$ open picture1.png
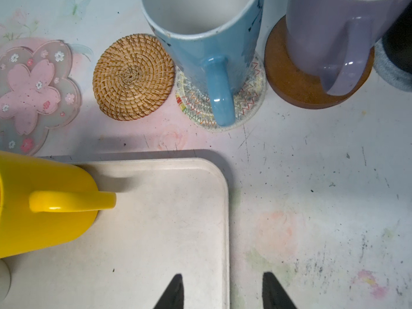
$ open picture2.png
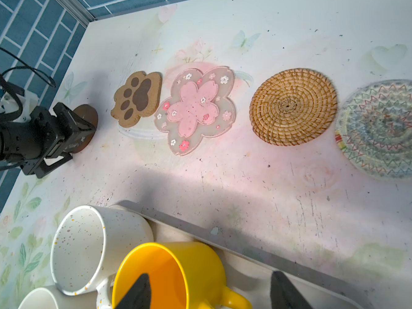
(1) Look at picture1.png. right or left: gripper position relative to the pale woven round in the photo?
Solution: right
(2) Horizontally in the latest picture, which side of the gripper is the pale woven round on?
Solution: right
